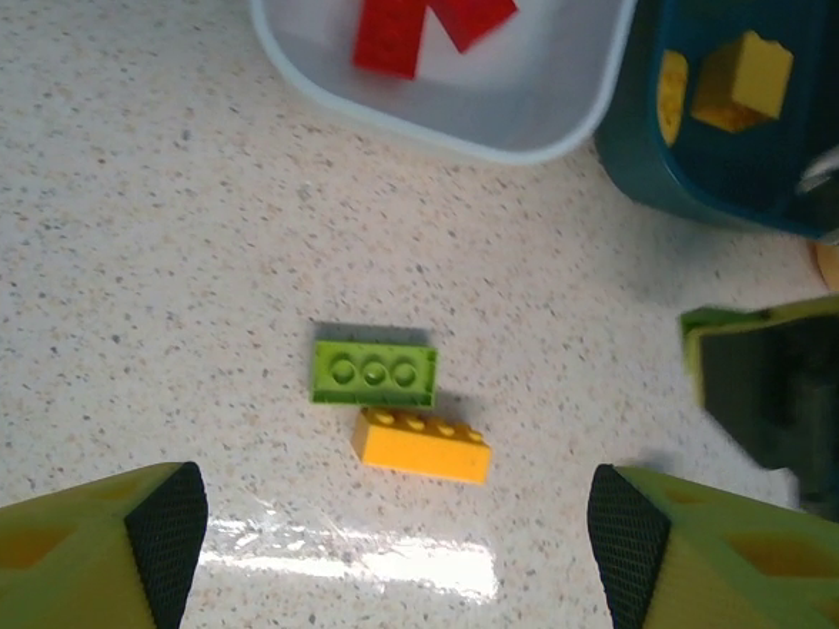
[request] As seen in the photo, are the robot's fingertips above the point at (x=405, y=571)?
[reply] Yes.
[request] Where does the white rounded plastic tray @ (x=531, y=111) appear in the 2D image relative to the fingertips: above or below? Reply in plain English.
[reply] In the 2D image, the white rounded plastic tray @ (x=531, y=111) is above the fingertips.
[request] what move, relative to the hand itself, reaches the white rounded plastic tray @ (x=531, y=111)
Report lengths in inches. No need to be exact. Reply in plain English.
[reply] 3 inches right, 1 inch up and 10 inches forward to get there.
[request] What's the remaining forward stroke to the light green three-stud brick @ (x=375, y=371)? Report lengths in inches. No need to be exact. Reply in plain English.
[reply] The light green three-stud brick @ (x=375, y=371) is 7 inches ahead.
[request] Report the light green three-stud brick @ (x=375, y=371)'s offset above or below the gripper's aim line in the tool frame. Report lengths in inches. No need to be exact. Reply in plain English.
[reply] The up/down move of the end effector in its own frame that lines it up with the light green three-stud brick @ (x=375, y=371) is 4 inches down.
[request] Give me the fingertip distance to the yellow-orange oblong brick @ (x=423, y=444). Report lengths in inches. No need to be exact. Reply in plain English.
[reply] Estimated at 7 inches.
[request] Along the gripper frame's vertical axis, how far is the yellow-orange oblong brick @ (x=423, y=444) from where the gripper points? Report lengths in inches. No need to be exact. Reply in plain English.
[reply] The up/down move of the end effector in its own frame that lines it up with the yellow-orange oblong brick @ (x=423, y=444) is 5 inches down.
